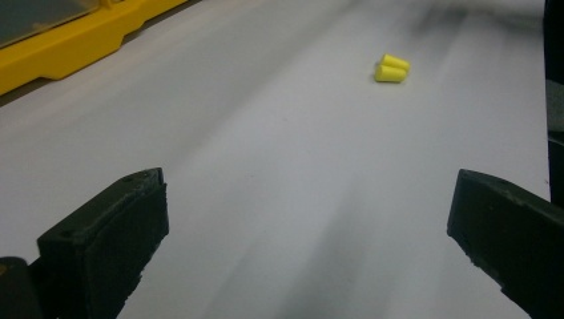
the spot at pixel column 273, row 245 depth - 141 millimetres
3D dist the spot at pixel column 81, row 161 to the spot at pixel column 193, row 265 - 89 millimetres
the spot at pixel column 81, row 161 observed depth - 158 millimetres
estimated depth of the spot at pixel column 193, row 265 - 131 millimetres
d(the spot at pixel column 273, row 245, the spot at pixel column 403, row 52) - 223 millimetres
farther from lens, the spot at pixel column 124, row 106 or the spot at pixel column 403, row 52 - the spot at pixel column 403, row 52
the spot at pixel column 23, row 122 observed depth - 170 millimetres
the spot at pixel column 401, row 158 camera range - 185 millimetres
